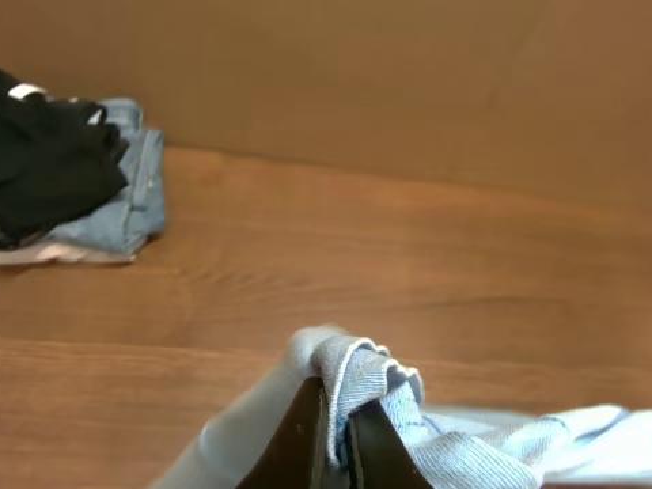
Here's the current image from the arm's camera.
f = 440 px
- depth reading for pixel <12, 21>: 612 mm
- spatial distance pixel <538, 250> to pixel <545, 83>: 289 mm
- pixel <444, 98> to pixel <12, 21> straight line: 630 mm
- pixel <102, 317> to pixel <575, 241> straight line: 807 mm
- pixel <102, 317> depth (from camera): 577 mm
- pixel <545, 83> camera distance: 680 mm
- pixel <196, 140> distance from viewpoint: 777 mm
- range to pixel <444, 98>: 703 mm
